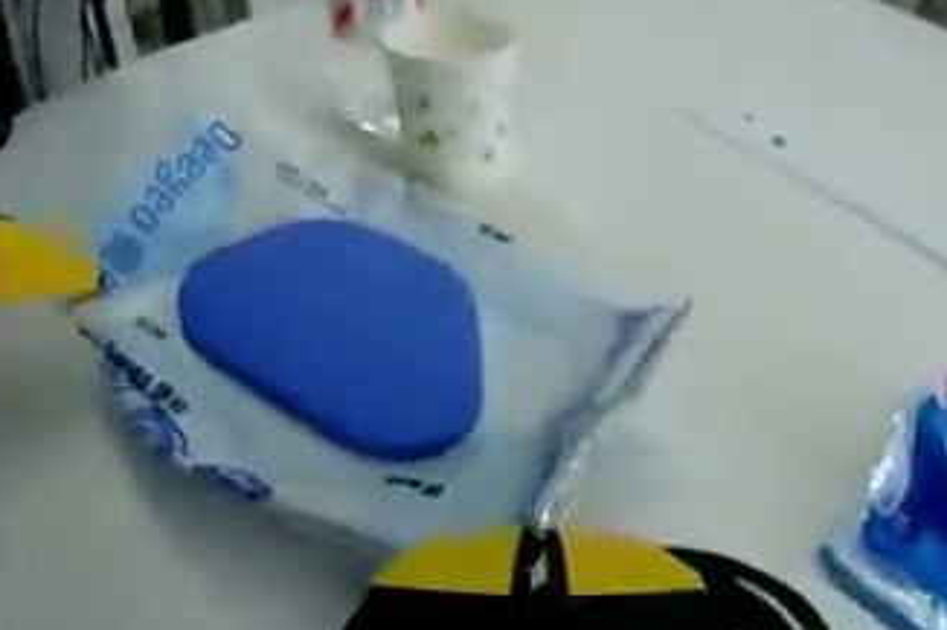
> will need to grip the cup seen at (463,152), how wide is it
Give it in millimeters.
58 mm
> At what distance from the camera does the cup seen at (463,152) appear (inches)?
12.1 in
